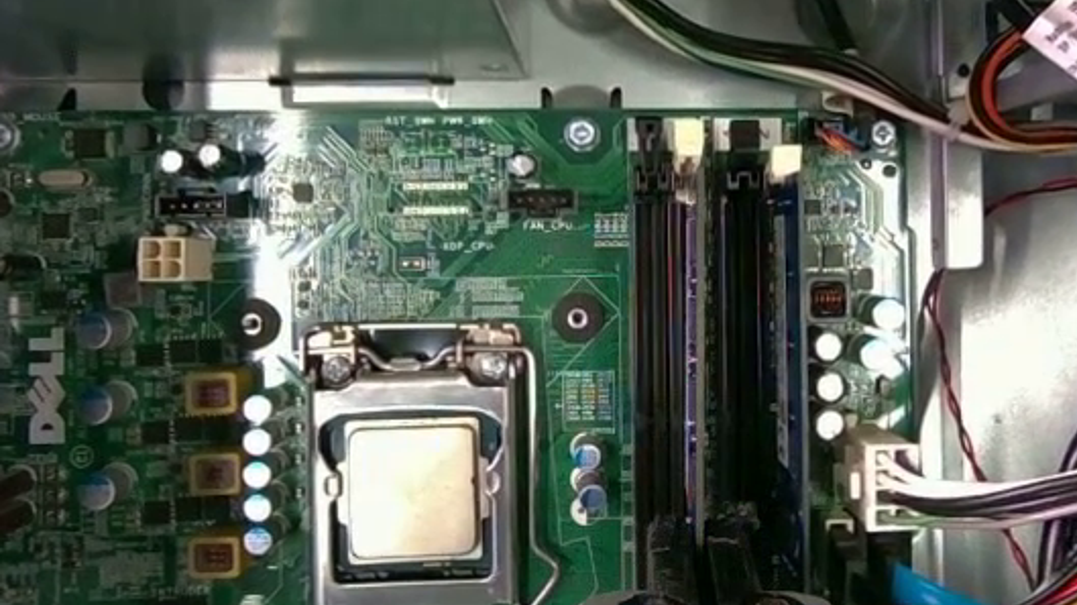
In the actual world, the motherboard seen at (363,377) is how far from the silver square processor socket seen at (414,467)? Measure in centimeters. 2.3 cm
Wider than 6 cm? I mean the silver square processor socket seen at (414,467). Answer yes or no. no
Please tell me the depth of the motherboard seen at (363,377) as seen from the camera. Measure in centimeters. 18.4 cm
